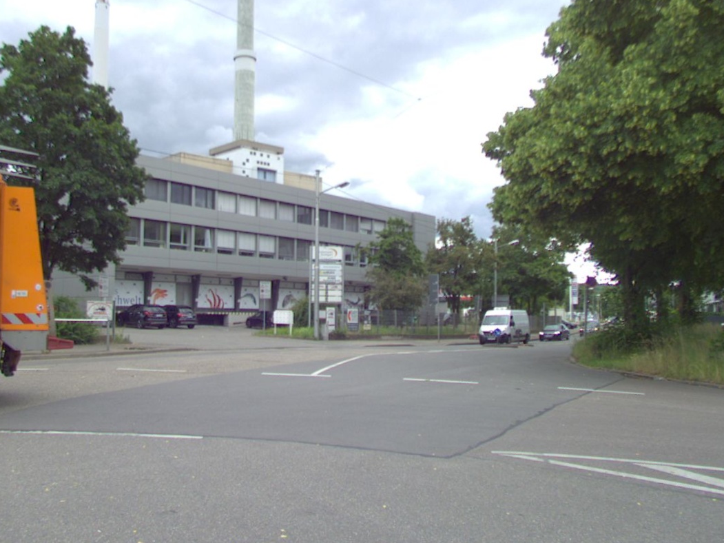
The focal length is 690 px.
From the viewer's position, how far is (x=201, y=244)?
185ft

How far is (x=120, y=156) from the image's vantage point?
24.9 metres

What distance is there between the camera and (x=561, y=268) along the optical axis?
75.7 m

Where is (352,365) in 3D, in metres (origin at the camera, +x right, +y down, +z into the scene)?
(-0.30, 2.43, 18.32)

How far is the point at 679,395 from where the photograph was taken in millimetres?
13444

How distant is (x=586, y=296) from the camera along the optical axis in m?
27.0

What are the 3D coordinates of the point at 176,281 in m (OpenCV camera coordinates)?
(-15.40, 0.82, 55.48)

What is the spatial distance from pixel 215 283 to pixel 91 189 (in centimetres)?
3143

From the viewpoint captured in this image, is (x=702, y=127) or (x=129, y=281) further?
(x=129, y=281)

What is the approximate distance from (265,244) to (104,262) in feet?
112

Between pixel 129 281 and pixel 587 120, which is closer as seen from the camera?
pixel 587 120

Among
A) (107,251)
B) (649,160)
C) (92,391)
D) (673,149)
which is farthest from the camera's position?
(107,251)

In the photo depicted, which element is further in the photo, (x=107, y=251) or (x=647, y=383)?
(x=107, y=251)

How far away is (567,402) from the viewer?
37.6ft

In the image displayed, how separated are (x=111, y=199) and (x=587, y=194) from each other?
16.2m

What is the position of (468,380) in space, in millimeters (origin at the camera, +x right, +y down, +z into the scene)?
(2212, 2239, 15017)

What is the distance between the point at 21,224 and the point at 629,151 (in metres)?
13.0

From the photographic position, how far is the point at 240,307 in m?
61.3

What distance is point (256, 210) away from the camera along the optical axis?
195 feet

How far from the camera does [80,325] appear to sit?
9.02 metres

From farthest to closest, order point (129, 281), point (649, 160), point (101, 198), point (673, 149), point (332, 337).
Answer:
point (129, 281)
point (332, 337)
point (101, 198)
point (649, 160)
point (673, 149)

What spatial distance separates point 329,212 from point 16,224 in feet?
196

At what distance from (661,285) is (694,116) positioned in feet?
37.3
